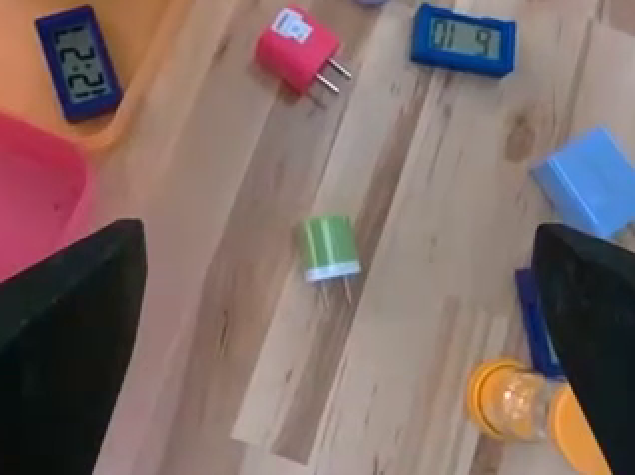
Query: Is the blue rectangle located at [56, 24] narrow enough to fit between the fingers when they open to 2 cm?
Result: No
Query: Horizontally speaking, does the blue rectangle located at [56, 24] need to move left or right to be in the middle of the image?
Result: right
